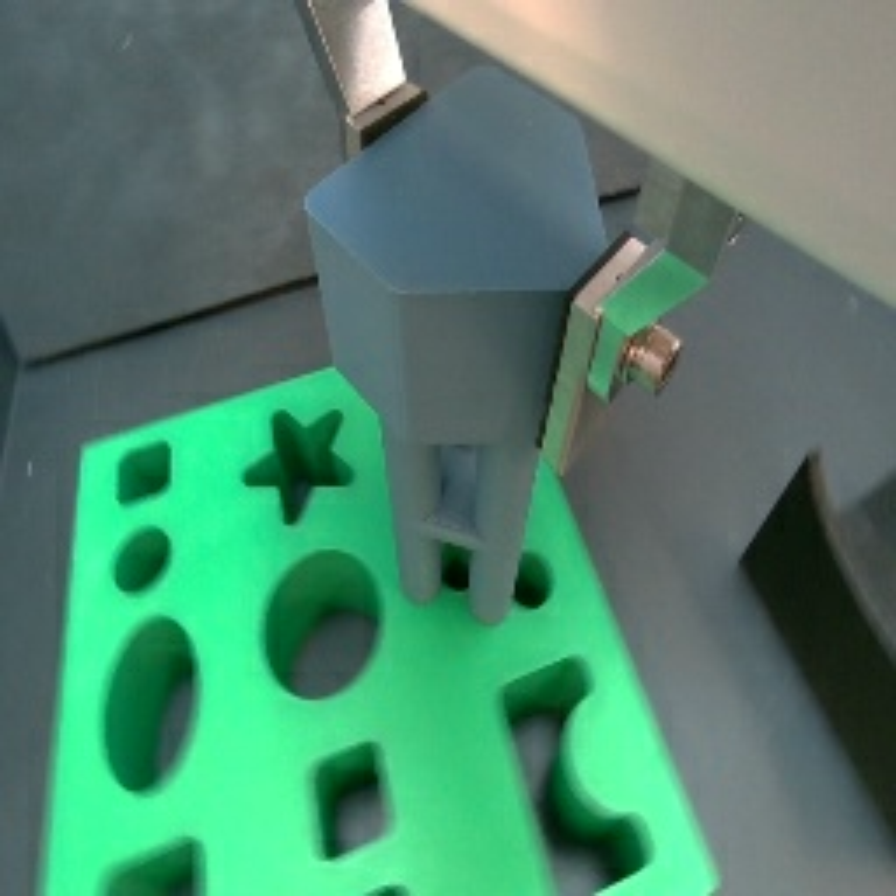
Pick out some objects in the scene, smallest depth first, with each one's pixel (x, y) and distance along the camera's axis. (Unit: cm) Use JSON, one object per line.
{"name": "green shape sorting board", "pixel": [253, 701], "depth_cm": 22.4}
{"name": "black curved object", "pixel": [827, 579], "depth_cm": 24.4}

